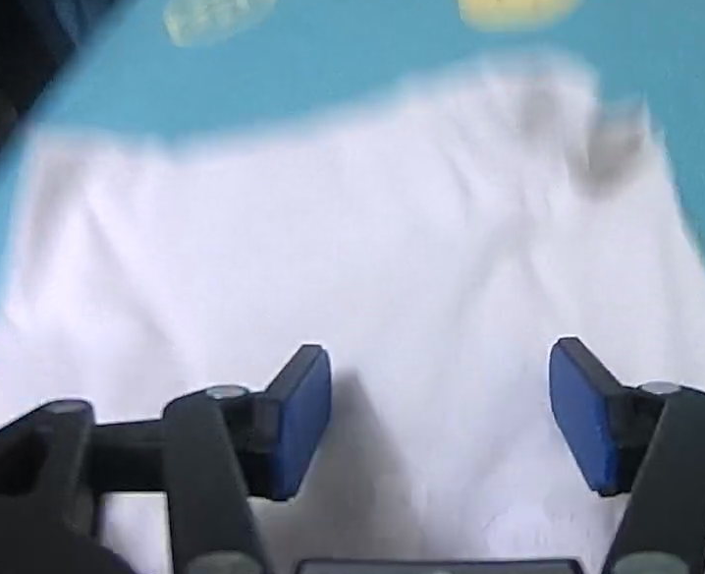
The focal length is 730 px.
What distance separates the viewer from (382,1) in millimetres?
397

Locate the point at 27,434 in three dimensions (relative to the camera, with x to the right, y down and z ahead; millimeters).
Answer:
(-42, 20, 87)

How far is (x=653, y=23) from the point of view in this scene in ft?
1.030

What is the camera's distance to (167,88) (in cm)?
41.3

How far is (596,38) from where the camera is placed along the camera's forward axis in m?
0.319

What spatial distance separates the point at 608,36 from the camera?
0.318 metres

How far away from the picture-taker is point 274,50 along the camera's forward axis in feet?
1.310

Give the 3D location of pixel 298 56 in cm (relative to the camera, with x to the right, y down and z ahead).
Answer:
(-3.1, -12.6, 38.8)

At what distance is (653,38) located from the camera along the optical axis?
12.11 inches

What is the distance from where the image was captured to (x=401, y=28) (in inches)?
14.73

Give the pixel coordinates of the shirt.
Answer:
[330, 248]
